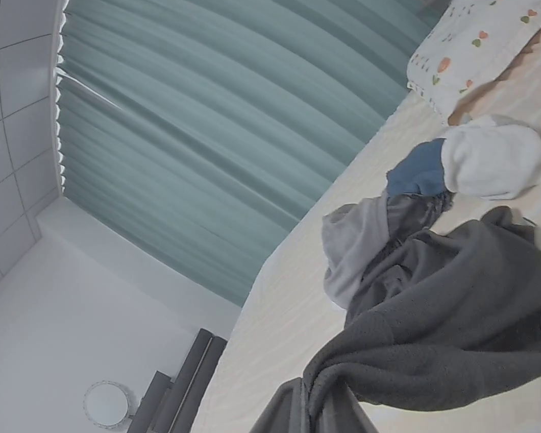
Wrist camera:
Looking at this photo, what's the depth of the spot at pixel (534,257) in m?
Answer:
Along the camera's viewing axis, the spot at pixel (534,257) is 0.17 metres out.
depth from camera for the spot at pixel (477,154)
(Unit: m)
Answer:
Looking through the camera, the spot at pixel (477,154) is about 0.29 metres away.
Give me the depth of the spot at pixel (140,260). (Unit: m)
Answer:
In camera coordinates, the spot at pixel (140,260) has a depth of 2.99 metres.
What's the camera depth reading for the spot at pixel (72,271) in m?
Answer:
The spot at pixel (72,271) lies at roughly 2.78 metres from the camera.
